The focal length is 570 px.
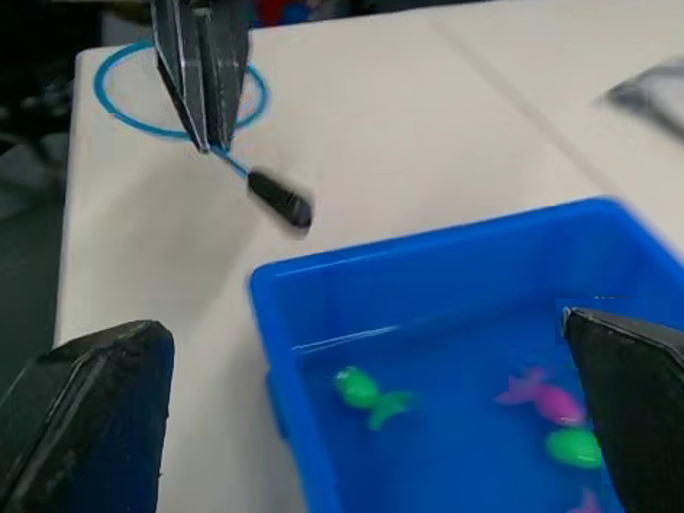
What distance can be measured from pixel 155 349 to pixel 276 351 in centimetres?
14.5

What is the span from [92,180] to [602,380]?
0.440 metres

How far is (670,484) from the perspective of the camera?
0.071 metres

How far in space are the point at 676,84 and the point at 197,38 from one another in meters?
0.544

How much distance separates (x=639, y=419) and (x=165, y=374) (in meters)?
0.072

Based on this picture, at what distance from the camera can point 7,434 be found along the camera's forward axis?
0.194ft

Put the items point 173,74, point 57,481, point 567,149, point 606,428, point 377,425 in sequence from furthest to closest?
1. point 567,149
2. point 377,425
3. point 173,74
4. point 606,428
5. point 57,481

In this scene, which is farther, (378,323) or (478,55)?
(478,55)

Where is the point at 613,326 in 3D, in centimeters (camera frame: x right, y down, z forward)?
(4.1, 1.1, 8.6)

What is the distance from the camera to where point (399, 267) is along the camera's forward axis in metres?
0.270

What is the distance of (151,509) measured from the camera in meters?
0.081

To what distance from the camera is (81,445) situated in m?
0.059

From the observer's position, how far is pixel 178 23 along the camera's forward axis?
0.194 metres

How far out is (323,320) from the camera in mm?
274

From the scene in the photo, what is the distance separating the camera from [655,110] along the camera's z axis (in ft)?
1.757

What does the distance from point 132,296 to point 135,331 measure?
29.3cm

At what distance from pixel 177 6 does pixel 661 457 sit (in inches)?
7.52

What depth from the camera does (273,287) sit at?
0.832 feet

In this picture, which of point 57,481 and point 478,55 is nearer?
point 57,481

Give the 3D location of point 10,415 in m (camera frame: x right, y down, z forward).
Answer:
(-0.037, 0.018, 0.062)

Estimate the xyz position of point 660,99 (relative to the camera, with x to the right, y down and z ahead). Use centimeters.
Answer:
(30.2, -14.9, 55.1)

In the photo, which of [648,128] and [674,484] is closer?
[674,484]

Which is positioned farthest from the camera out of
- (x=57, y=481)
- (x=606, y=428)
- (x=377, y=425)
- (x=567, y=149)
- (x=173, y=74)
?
(x=567, y=149)
